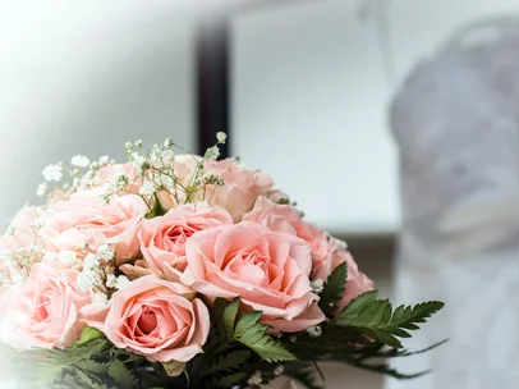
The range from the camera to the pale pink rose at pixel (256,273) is 0.721 m.
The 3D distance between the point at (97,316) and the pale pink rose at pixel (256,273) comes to 0.096 m.
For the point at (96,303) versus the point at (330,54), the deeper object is the point at (330,54).
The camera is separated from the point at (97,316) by 0.721 m.
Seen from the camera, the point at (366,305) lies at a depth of 0.754 m.
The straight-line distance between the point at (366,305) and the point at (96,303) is 0.161 m.
